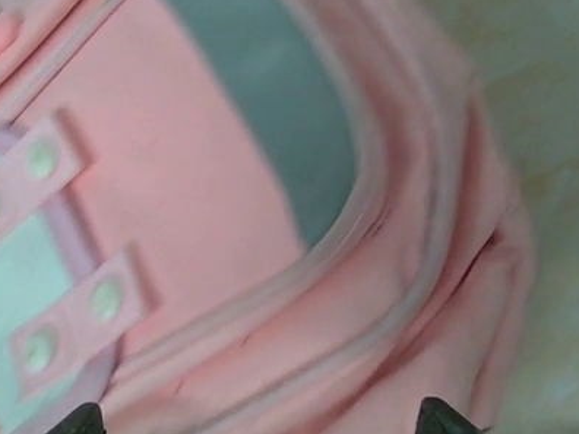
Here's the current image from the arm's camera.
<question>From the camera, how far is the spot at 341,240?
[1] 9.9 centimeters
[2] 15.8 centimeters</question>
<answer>[2]</answer>
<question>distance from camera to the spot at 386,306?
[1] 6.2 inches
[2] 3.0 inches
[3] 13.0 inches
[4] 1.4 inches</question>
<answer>[1]</answer>
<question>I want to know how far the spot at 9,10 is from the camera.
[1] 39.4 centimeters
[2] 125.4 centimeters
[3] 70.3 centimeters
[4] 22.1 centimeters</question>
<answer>[4]</answer>
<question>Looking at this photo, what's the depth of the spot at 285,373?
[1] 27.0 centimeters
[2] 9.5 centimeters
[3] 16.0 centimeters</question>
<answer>[3]</answer>
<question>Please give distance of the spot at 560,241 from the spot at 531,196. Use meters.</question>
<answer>0.018 meters</answer>
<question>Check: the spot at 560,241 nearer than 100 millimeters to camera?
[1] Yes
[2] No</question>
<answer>[2]</answer>
